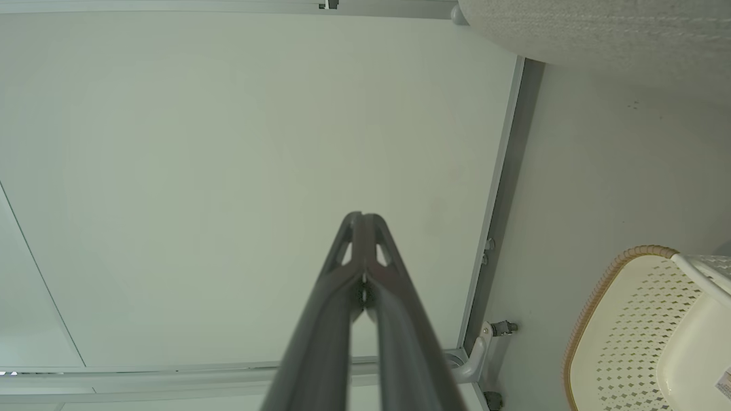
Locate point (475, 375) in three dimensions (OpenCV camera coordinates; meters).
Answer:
(0.308, 0.474, 0.944)

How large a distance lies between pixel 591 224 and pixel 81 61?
104.9 centimetres

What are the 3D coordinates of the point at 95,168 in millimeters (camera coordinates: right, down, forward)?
(-614, -83, 717)

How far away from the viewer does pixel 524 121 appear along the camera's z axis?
0.806 metres

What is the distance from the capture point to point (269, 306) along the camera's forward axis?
94.3 centimetres

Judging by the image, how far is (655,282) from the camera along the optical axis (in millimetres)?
408

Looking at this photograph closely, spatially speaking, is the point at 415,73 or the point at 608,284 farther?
the point at 415,73

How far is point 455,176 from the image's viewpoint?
822mm

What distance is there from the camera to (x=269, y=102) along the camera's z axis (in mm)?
701

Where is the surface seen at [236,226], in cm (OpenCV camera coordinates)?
(-32.1, 5.4, 82.2)

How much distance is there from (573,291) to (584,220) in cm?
15.1

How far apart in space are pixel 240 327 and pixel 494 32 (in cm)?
96.0

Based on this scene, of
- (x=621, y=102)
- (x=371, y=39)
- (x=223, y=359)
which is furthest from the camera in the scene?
(x=223, y=359)

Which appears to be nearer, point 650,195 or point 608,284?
point 608,284

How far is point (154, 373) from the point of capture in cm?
99.4

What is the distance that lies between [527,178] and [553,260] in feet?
0.673

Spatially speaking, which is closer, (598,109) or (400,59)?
(598,109)

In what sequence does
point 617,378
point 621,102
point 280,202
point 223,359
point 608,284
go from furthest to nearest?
point 223,359 → point 280,202 → point 621,102 → point 617,378 → point 608,284

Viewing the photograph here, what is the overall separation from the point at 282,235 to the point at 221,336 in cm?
40.1

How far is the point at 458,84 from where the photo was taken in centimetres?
72.2

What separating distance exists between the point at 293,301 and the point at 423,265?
1.249ft

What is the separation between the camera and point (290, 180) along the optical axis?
785mm

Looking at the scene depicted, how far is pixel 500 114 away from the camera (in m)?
0.762
